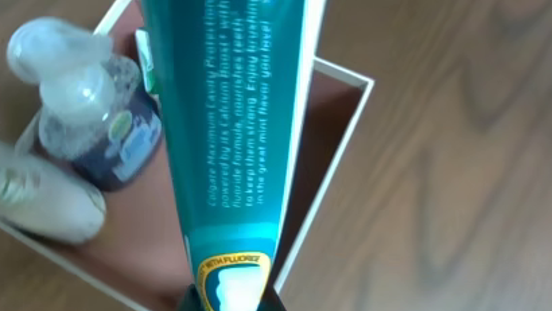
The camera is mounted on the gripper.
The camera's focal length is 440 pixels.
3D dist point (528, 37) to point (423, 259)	22.3 centimeters
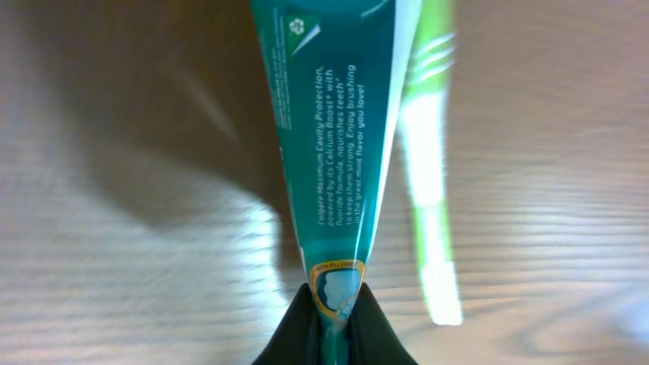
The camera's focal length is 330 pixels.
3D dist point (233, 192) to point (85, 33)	5.3 centimeters
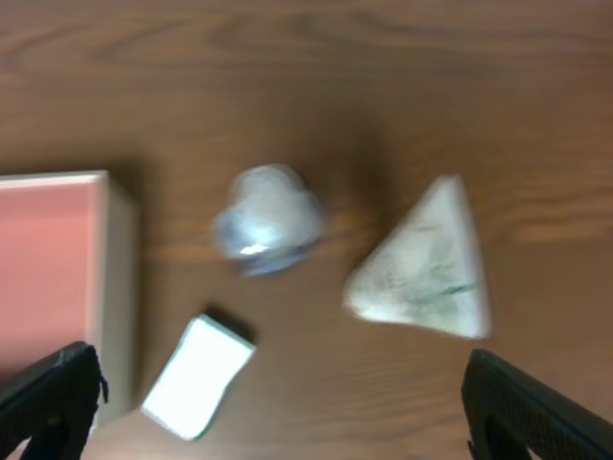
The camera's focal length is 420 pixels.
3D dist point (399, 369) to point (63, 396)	34.6 centimeters
